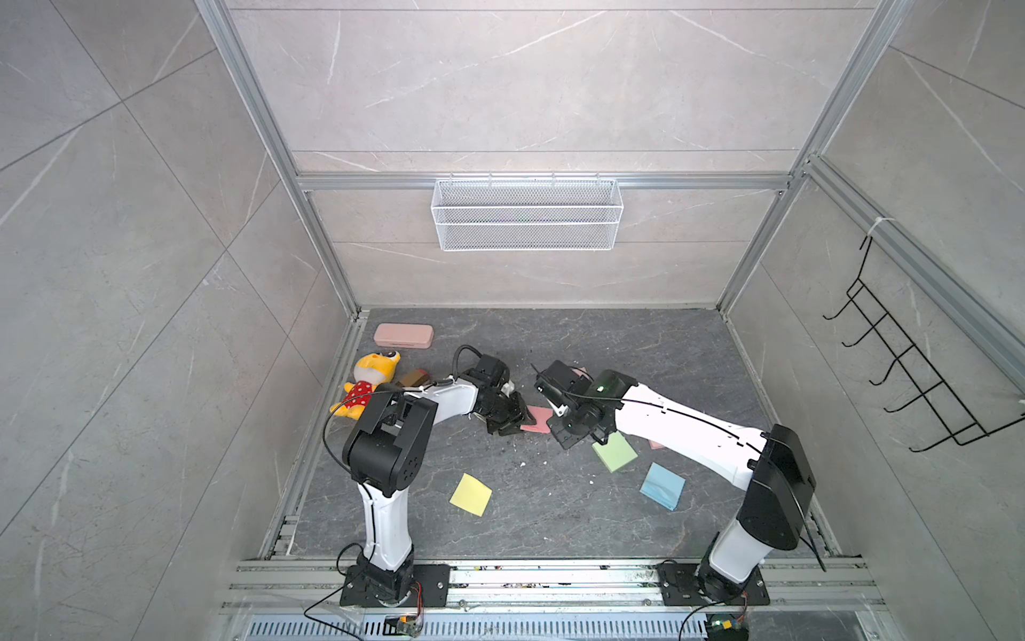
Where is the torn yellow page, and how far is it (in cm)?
(471, 494), 86.7 cm
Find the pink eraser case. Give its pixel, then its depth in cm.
(417, 336), 112.6 cm
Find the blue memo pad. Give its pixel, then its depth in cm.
(665, 487), 86.6 cm
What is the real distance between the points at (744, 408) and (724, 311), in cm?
38.5
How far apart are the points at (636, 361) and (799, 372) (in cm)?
39.7
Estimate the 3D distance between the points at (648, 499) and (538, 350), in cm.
47.8
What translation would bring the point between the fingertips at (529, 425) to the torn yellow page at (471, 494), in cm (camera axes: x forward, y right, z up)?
-8.9, -13.3, -13.5
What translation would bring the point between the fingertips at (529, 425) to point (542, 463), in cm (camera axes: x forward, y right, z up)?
-4.8, 2.9, -7.9
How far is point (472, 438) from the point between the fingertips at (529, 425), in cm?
14.5
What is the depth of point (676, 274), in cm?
117.6
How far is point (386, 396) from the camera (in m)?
0.55
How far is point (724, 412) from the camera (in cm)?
100.5
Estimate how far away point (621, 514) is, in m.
0.84
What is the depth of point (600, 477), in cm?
89.4
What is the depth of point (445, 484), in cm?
88.3
